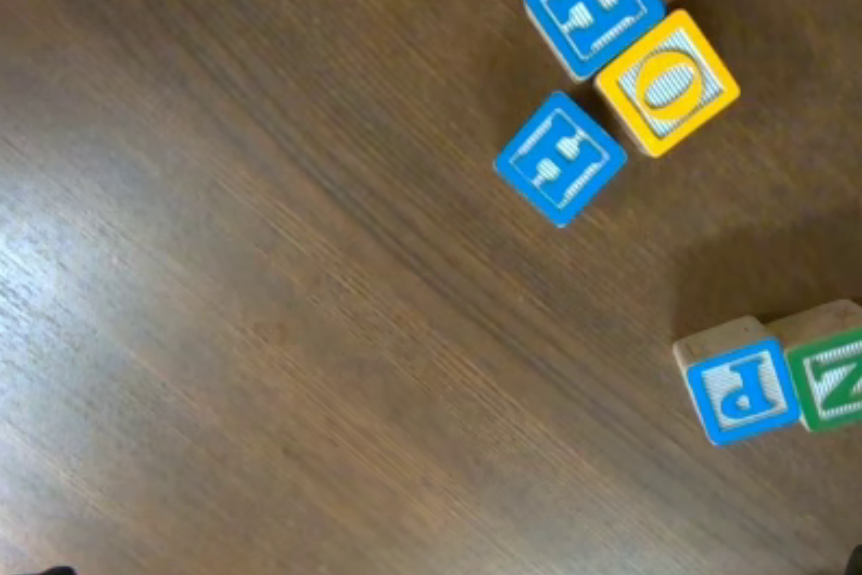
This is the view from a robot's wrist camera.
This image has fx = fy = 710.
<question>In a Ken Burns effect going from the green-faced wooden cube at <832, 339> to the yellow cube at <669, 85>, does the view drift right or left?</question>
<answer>Left</answer>
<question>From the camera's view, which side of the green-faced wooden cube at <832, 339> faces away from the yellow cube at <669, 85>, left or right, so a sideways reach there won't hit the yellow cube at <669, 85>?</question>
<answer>Right</answer>
